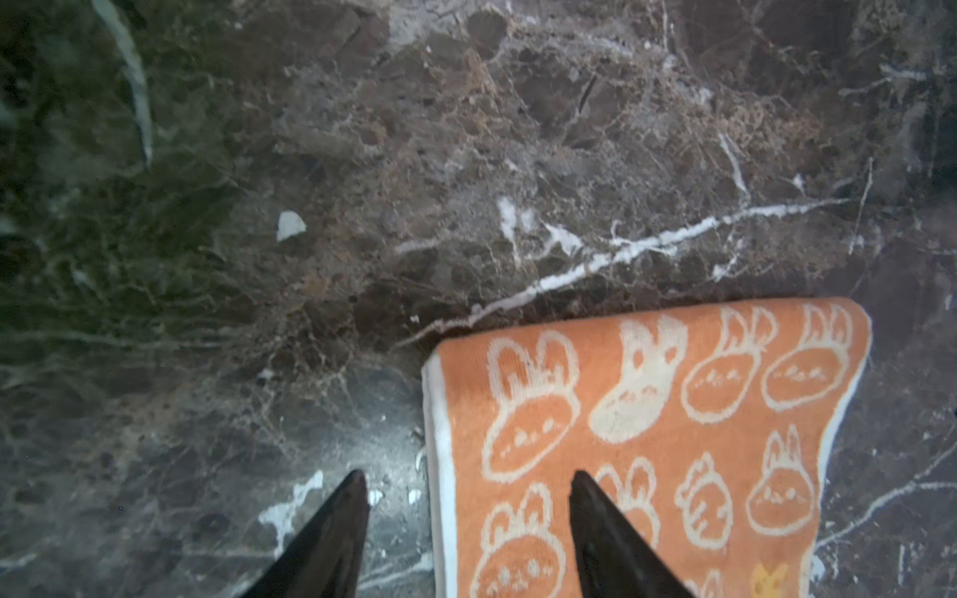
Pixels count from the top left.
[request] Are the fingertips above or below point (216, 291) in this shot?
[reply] Below.
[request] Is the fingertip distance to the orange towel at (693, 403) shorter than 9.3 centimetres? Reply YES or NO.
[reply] NO.
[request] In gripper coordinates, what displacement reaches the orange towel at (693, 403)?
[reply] 12.3 centimetres right; 3.9 centimetres down; 7.3 centimetres forward.
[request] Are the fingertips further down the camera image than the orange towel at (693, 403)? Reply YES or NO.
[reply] YES.
